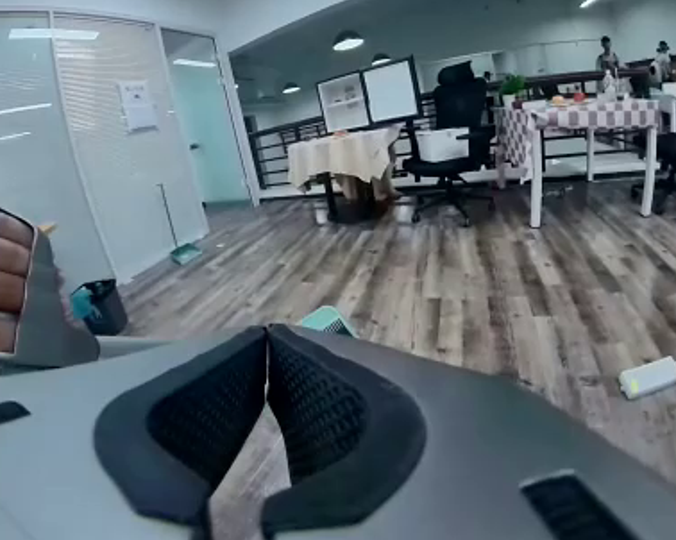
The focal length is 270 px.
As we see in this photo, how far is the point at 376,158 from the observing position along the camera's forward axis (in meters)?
1.874

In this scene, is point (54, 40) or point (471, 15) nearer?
point (54, 40)

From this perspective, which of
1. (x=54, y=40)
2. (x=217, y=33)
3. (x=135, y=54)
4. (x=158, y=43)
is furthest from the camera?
(x=217, y=33)

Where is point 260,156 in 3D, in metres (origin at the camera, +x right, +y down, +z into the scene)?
(-1.139, -1.689, 3.676)

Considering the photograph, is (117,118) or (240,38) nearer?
(117,118)

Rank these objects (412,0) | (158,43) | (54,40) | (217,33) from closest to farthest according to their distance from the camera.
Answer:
(54,40) → (158,43) → (217,33) → (412,0)

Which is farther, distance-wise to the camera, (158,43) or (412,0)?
(412,0)

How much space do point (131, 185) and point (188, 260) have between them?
2.767 ft

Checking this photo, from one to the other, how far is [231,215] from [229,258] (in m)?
1.332

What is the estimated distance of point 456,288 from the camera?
139.7cm

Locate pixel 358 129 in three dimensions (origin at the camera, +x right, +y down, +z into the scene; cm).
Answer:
(20.9, -111.8, 201.9)

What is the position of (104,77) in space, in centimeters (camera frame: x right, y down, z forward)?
(-187.5, -149.2, 127.7)

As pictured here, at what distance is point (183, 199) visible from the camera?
2325 mm

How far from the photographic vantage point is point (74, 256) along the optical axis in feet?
4.744

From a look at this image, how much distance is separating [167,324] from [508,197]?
2.757 m

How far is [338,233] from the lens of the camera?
2.196 metres

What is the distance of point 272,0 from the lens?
2.006m

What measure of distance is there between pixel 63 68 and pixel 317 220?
2592 mm

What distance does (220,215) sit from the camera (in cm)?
325.5

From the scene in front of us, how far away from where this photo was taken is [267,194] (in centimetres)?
351.3

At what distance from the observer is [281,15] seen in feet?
6.869

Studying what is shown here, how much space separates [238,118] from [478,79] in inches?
106.78

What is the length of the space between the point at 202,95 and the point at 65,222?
2320mm
